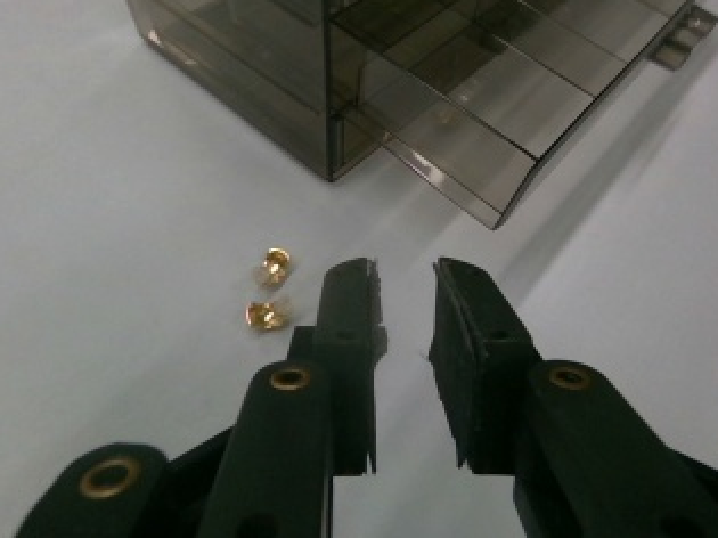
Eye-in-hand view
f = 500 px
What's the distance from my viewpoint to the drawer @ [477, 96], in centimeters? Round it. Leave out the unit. 23
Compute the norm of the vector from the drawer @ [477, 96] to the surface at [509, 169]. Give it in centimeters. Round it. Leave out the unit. 10
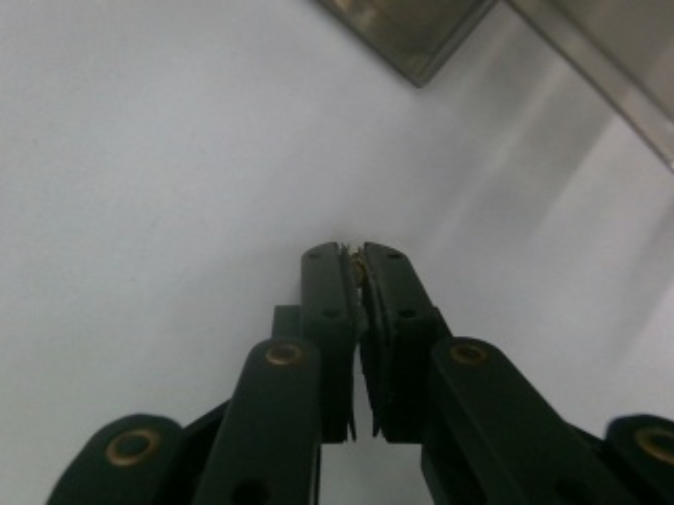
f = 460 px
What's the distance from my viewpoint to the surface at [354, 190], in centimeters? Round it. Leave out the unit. 11
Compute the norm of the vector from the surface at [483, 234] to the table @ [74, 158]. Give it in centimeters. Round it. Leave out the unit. 10
